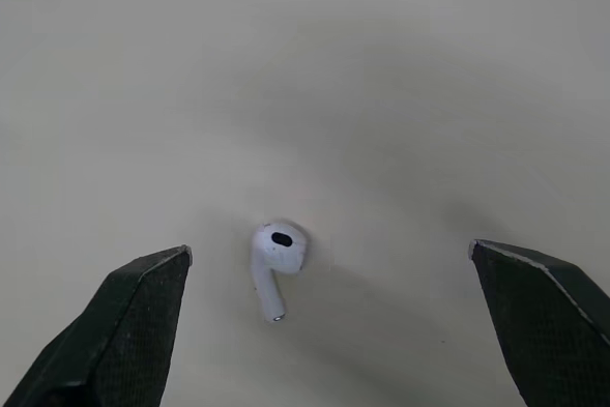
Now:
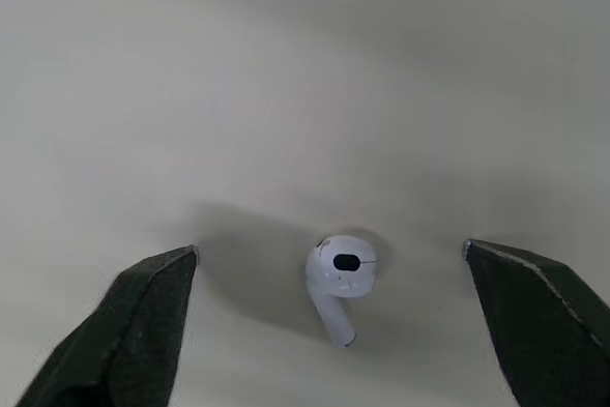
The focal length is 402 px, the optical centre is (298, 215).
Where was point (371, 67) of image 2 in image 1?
[306, 79]
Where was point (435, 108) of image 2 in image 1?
[352, 116]
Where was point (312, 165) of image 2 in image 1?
[251, 146]
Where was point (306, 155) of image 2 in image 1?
[248, 138]
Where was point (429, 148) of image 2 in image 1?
[345, 147]
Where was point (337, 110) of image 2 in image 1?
[277, 106]
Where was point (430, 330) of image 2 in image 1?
[333, 307]
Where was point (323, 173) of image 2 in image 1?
[259, 154]
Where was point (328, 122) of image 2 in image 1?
[269, 115]
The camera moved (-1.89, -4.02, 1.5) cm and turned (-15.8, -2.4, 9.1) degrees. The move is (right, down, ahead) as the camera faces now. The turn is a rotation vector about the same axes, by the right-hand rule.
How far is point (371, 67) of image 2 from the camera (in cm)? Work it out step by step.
In image 1: (306, 79)
Lens distortion: small
With the camera's turn undone = (306, 79) rotated by (15.8, 2.4, -9.1) degrees = (291, -62)
Parallax in y = -62 - 67 = -129 px
Pixels from centre = -62 - 215 = -277 px
Depth = (focal length * move down - pixels from centre * move ahead) / parallax = (402 * (-4.02) - (-277) * 1.5) / (-129) = (-1616.04 - (-415.5)) / (-129) = -1200.54 / (-129) = 9.3 cm
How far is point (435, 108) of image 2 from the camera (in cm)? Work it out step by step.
In image 1: (352, 116)
Lens distortion: small
With the camera's turn undone = (352, 116) rotated by (15.8, 2.4, -9.1) degrees = (349, -24)
Parallax in y = -24 - 108 = -132 px
Pixels from centre = -24 - 215 = -239 px
Depth = (focal length * move down - pixels from centre * move ahead) / parallax = (402 * (-4.02) - (-239) * 1.5) / (-132) = (-1616.04 - (-358.5)) / (-132) = -1257.54 / (-132) = 9.5 cm
